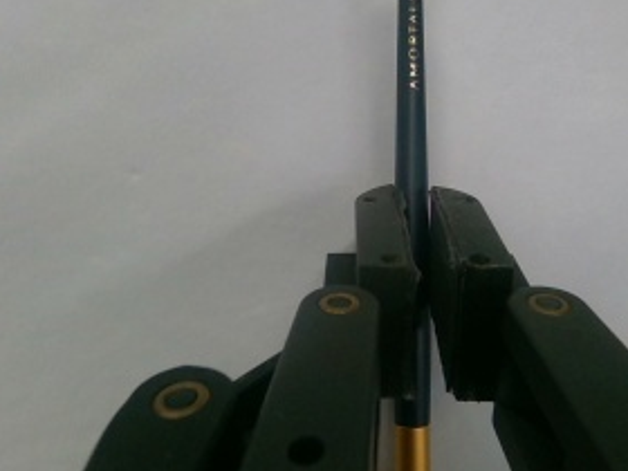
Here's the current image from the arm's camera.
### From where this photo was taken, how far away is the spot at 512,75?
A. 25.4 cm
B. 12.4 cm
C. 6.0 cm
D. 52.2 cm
B

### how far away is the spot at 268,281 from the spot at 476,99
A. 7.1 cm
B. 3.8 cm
A

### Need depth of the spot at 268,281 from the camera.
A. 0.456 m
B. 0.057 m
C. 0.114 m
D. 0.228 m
C

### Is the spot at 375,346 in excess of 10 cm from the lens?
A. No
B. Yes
A

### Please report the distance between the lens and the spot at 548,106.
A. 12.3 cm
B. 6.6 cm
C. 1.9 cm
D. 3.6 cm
A

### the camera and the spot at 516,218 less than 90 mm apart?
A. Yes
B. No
B

